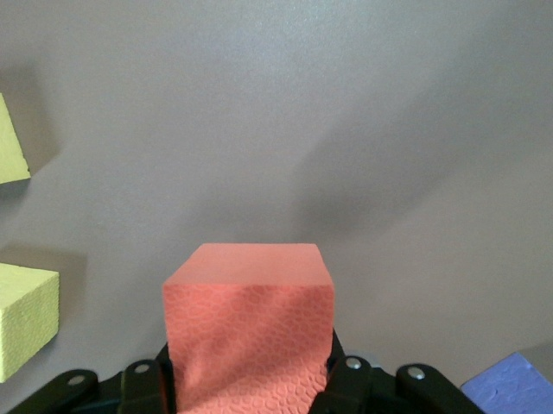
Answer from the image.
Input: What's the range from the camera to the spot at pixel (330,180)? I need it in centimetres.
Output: 26 cm
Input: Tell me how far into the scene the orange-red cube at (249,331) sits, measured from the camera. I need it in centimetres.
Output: 11 cm
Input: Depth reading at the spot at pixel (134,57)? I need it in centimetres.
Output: 24 cm
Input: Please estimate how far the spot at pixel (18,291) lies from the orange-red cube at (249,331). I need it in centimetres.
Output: 22 cm
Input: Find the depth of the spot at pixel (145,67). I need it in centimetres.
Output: 24 cm
